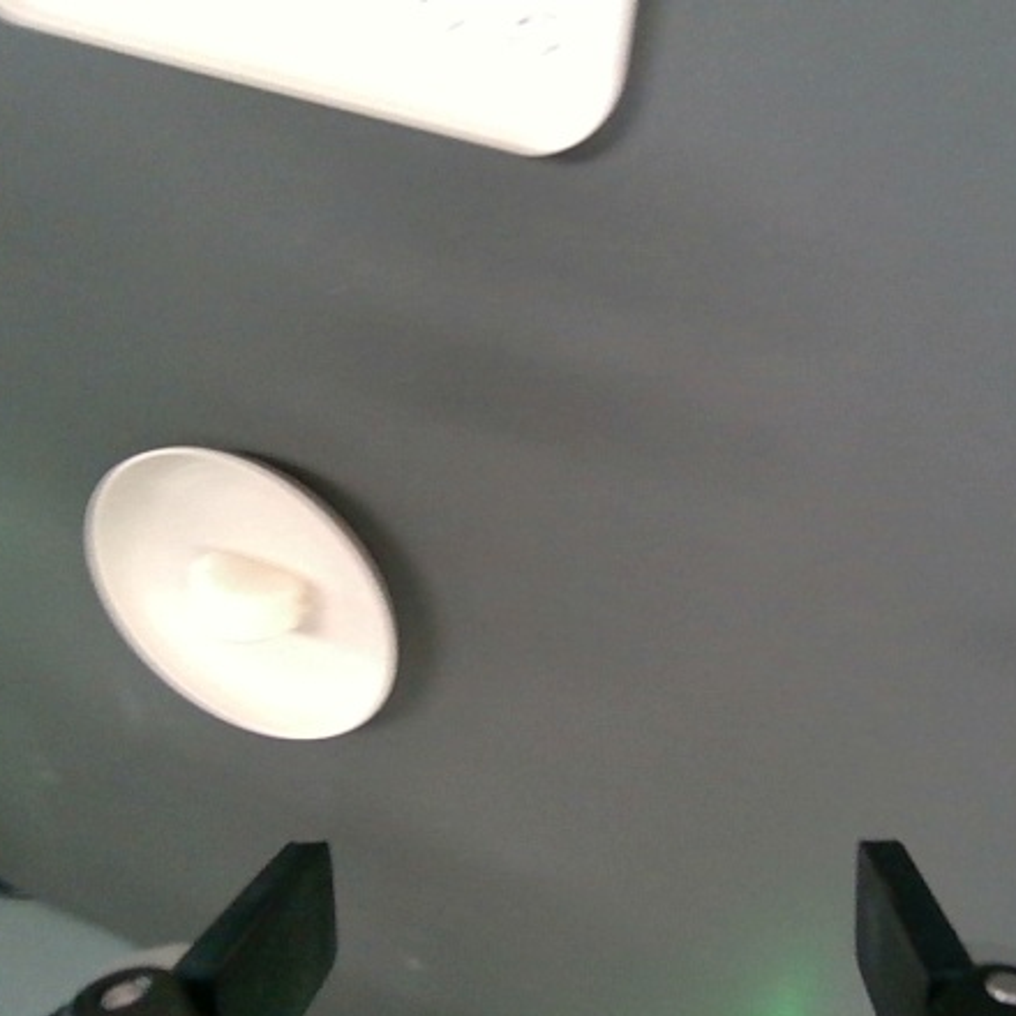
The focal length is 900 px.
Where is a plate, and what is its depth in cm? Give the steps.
Pixel: (167, 497)
Edges: (105, 478), (380, 707)
Span in pixels = sqrt((380 - 105)^2 + (707 - 478)^2) = 358 px
Actual span: about 20.1 cm
Distance = focal length * actual span / span in pixels = 900 * 20.1 / 358 = 50.5 cm
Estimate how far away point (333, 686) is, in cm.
55.3
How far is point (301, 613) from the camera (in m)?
0.529
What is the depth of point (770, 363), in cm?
38.7
